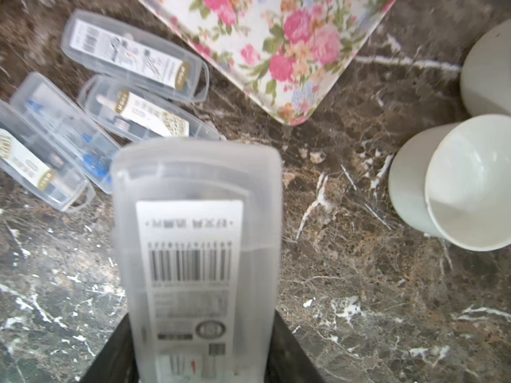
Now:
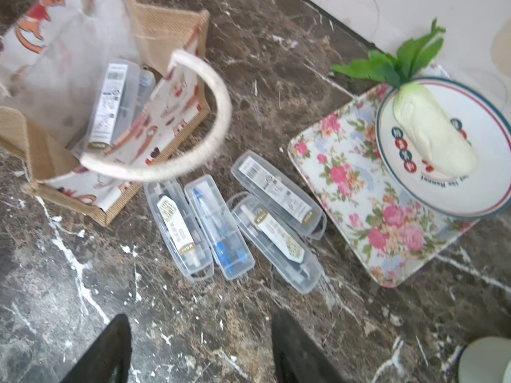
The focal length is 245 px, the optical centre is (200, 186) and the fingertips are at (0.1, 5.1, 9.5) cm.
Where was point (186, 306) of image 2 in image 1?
[82, 239]
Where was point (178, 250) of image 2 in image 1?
[37, 186]
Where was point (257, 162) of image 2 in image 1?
[93, 25]
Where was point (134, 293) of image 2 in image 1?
[19, 250]
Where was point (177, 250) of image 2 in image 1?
[37, 187]
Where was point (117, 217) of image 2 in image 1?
out of view
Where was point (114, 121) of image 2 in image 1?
out of view
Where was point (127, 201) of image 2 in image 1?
out of view
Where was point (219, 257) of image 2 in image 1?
[91, 172]
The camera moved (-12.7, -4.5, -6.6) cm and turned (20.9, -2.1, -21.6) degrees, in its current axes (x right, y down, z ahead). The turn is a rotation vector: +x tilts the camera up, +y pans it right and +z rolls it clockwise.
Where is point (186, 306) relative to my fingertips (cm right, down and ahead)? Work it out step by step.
Same point in image 1: (82, 239)
Lens distortion: small
With the camera's turn undone = (82, 239) rotated by (-20.9, 2.1, 21.6) degrees = (49, 286)
Disparity in x = 49 - 186 = -137 px
Pixels from centre = 49 - 200 = -151 px
Depth = (focal length * move right - pixels from centre * move ahead) / disparity = (245 * (-12.7) - (-151) * (-6.6)) / (-137) = (-3111.5 - 996.6) / (-137) = -4108.1 / (-137) = 30.0 cm
Right of the camera ~ -1.7 cm
Down from the camera ~ 13.8 cm
Offset = (right, down, depth) - fingertips = (-1.7, 13.8, 30.0) - (0.1, 5.1, 9.5) = (-1.8, 8.7, 20.5) cm
Between the fingers? no
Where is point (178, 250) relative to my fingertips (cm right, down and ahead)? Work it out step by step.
Same point in image 1: (37, 186)
Lens distortion: small
With the camera's turn undone = (37, 186) rotated by (-20.9, 2.1, 21.6) degrees = (41, 215)
Disparity in x = 41 - 178 = -137 px
Pixels from centre = 41 - 200 = -159 px
Depth = (focal length * move right - pixels from centre * move ahead) / disparity = (245 * (-12.7) - (-159) * (-6.6)) / (-137) = (-3111.5 - 1049.4) / (-137) = -4160.9 / (-137) = 30.4 cm
Right of the camera ~ -2.7 cm
Down from the camera ~ 7.4 cm
Offset = (right, down, depth) - fingertips = (-2.7, 7.4, 30.4) - (0.1, 5.1, 9.5) = (-2.8, 2.3, 20.9) cm
Between the fingers? no
